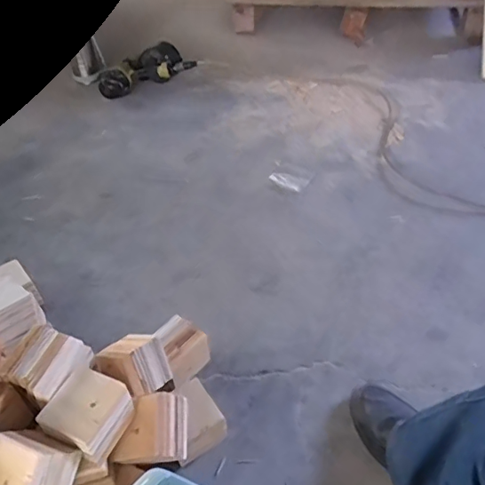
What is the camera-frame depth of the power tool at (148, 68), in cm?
171.7
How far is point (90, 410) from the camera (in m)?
0.650
